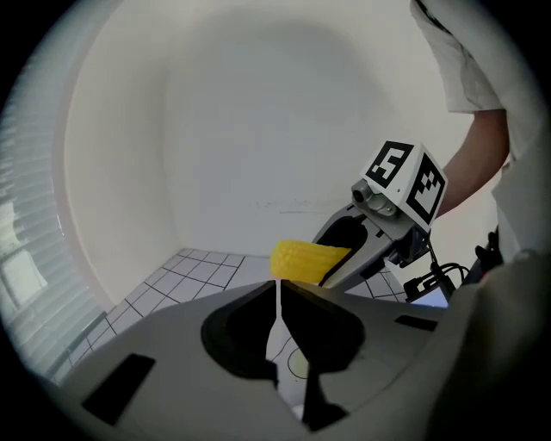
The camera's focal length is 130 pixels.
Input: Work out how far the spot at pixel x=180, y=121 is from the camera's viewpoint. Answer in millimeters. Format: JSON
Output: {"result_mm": 261}
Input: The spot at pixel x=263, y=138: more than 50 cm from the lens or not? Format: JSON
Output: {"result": false}
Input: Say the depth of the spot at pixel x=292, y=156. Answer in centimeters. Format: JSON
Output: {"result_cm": 26.4}
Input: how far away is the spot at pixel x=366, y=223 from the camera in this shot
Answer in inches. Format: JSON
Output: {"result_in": 5.1}
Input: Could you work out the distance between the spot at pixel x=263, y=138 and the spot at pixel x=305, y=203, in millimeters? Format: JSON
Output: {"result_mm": 176}
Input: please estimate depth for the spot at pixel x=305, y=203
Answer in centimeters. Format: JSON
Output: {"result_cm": 29.1}
